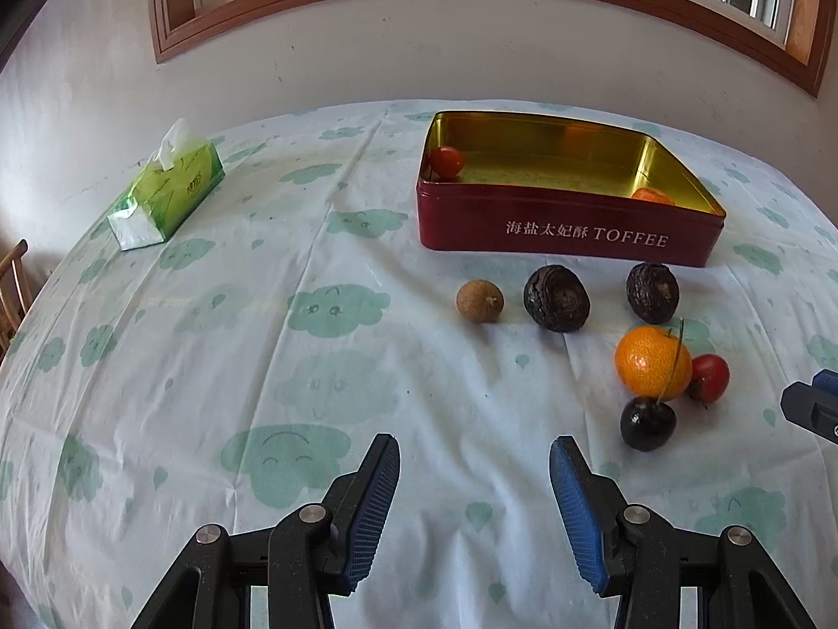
To carry the red tomato located at (710, 370) over to the brown round fruit located at (478, 301), should the arm head toward the right side of the frame? no
For the orange located at (644, 357) to be deleted by the crop, which half of the frame should be trimmed off, right or left? right
If we cropped this photo down to only its left half, would the red tomato located at (710, 370) still be in it? no
If the orange located at (644, 357) tows the brown round fruit located at (478, 301) behind it, which way is the pair heading in the image, right or left? right
